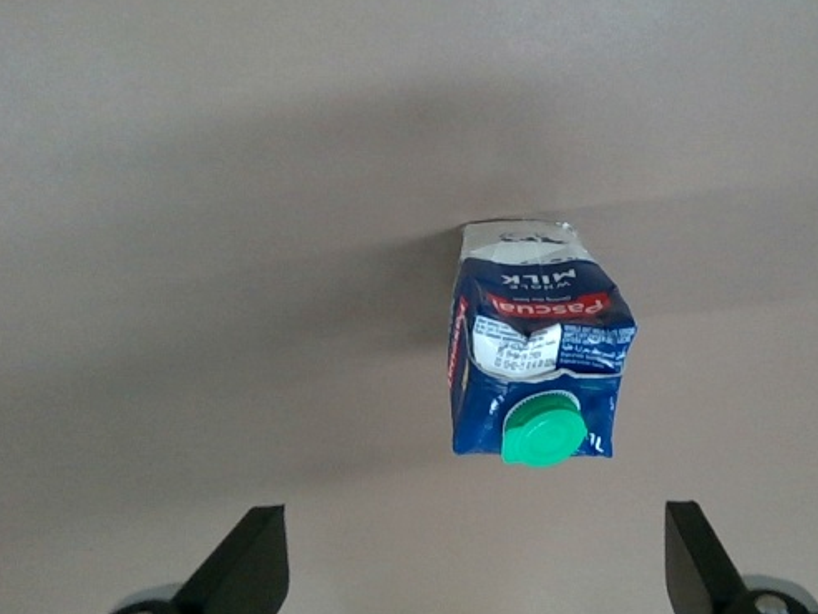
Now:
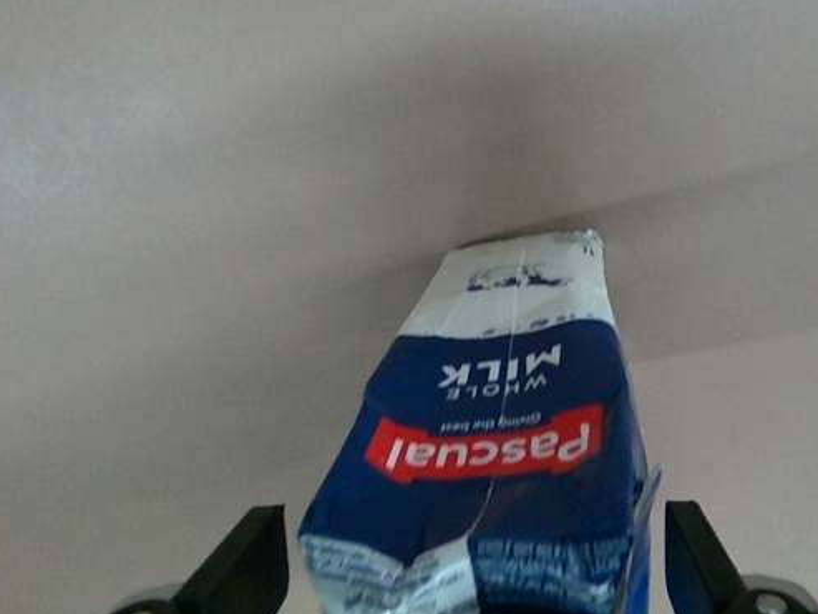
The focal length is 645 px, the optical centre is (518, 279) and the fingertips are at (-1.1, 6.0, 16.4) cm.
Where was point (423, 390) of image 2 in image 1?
[496, 283]
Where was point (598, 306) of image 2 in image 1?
[588, 256]
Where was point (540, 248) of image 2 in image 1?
[534, 228]
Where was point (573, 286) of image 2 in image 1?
[570, 245]
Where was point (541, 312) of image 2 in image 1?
[555, 255]
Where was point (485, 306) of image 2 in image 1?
[517, 249]
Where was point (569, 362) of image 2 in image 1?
[581, 276]
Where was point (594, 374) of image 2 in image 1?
[597, 281]
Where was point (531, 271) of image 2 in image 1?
[541, 235]
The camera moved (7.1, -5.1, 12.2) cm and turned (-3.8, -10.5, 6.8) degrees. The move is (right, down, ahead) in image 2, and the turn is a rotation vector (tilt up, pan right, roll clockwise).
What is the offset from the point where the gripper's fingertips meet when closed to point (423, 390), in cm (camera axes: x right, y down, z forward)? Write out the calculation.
Same point in image 1: (496, 283)
Lens distortion: small
Without the rotation = (496, 283) rotated by (3.8, 10.5, -6.8) degrees = (613, 235)
Shift in x = 613 − 423 = 190 px
Pixels from centre = 613 − 518 = 95 px
Depth = (focal length × move right − pixels from centre × move ahead) / shift = (645 × 7.1 − 95 × 12.2) / 190 = (4579.5 − 1159) / 190 = 3420.5 / 190 = 18.0 cm
Right of the camera = (x − centre x) × depth / focal length = (423 − 518) × 18.0 / 645 = -2.7 cm
Down from the camera = (y − centre y) × depth / focal length = (390 − 279) × 18.0 / 645 = 3.1 cm
From the fingertips = (right, down, depth) − fingertips = (-2.7, 3.1, 18.0) − (-1.1, 6.0, 16.4) = (-1.6, -2.9, 1.6) cm
Would closing now pinch that exact spot? no
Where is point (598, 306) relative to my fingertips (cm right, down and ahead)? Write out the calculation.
Same point in image 1: (588, 256)
Lens distortion: small
Without the rotation = (588, 256) rotated by (3.8, 10.5, -6.8) degrees = (706, 196)
Shift in y = 196 − 306 = -110 px
Pixels from centre = 196 − 279 = -83 px
Depth = (focal length × move down − pixels from centre × move ahead) / shift = (645 × (-5.1) − (-83) × 12.2) / (-110) = (-3289.5 − (-1012.6)) / (-110) = -2276.9 / (-110) = 20.7 cm
Right of the camera = (x − centre x) × depth / focal length = (598 − 518) × 20.7 / 645 = 2.6 cm
Down from the camera = (y − centre y) × depth / focal length = (306 − 279) × 20.7 / 645 = 0.9 cm
From the fingertips = (right, down, depth) − fingertips = (2.6, 0.9, 20.7) − (-1.1, 6.0, 16.4) = (3.7, -5.1, 4.3) cm
Would closing now pinch that exact spot? no
